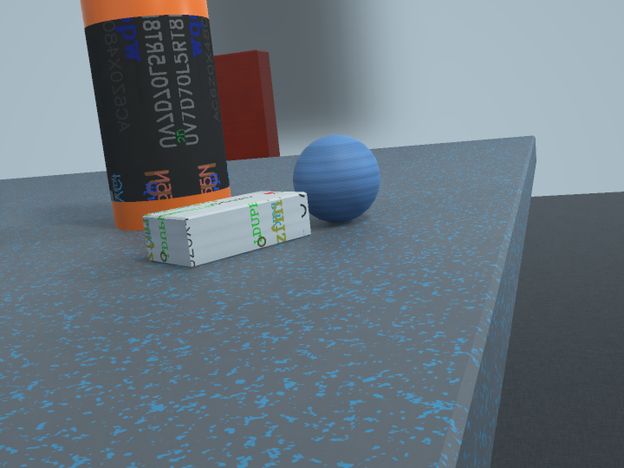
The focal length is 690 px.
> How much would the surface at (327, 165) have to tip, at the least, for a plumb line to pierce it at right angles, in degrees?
65 deg
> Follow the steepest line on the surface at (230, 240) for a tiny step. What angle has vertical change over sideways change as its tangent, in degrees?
90 deg
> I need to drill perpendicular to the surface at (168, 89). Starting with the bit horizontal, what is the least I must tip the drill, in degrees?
0 deg
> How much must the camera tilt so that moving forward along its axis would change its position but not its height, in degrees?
10 deg
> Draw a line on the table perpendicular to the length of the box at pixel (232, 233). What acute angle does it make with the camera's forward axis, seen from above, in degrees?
44 deg
